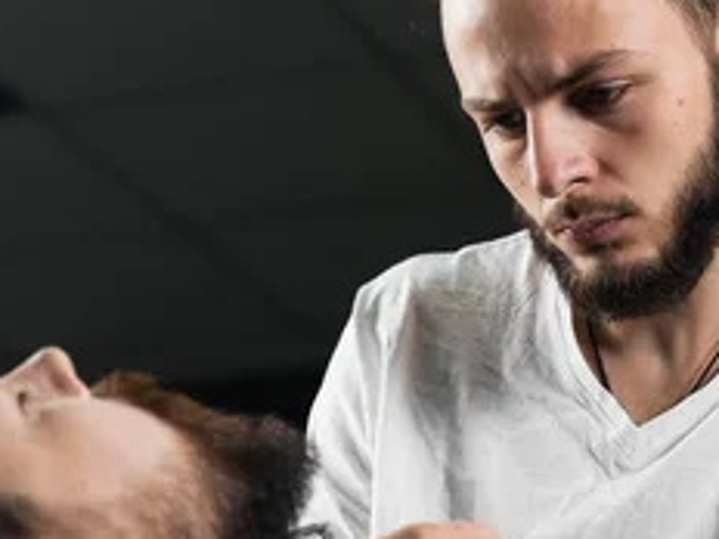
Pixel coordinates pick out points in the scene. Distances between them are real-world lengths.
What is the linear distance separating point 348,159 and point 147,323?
2.86ft

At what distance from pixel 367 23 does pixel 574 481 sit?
291cm

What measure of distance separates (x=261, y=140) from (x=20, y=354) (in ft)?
3.90

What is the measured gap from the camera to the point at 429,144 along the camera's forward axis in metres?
5.24

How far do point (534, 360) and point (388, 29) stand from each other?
281 cm

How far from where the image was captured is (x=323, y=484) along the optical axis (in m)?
2.13

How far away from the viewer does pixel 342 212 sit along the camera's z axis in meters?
5.56

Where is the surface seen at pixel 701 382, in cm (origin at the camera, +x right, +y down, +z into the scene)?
(30, 10, 204)

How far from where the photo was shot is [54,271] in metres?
5.72

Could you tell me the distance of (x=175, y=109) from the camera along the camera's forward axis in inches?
202

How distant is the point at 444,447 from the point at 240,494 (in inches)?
24.6

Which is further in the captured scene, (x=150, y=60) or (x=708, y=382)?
(x=150, y=60)

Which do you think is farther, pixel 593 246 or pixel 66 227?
pixel 66 227

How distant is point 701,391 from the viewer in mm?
2023

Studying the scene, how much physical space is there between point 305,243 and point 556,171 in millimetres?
3745

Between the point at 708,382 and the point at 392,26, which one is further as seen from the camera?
the point at 392,26

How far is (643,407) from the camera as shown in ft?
6.78

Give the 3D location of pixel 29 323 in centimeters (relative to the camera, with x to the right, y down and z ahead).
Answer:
(-82, 14, 595)

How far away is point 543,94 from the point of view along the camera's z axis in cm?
196

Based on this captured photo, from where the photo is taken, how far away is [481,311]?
2.18 meters

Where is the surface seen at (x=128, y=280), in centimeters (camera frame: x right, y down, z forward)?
(-55, 3, 574)
